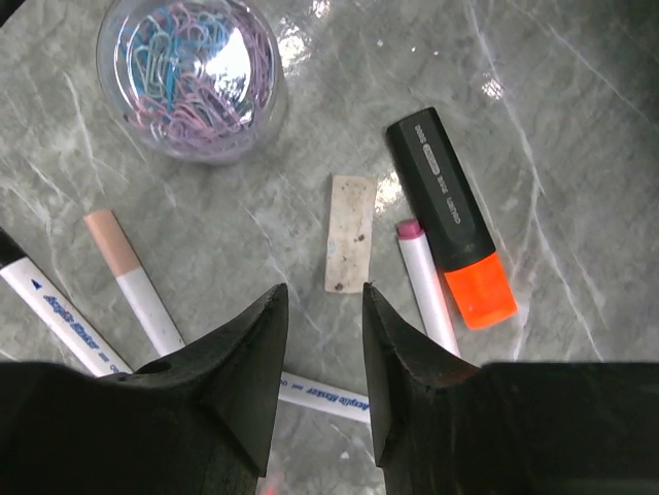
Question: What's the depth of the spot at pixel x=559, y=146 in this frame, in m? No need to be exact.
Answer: 0.20 meters.

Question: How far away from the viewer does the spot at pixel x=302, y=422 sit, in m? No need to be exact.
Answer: 0.21 meters.

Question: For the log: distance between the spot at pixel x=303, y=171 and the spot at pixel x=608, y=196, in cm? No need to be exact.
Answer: 15 centimeters.

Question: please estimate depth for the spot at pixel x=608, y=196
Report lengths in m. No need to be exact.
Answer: 0.20 meters.

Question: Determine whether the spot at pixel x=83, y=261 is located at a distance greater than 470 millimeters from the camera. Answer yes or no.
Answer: No.

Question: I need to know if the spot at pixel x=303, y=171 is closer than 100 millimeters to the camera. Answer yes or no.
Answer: No.

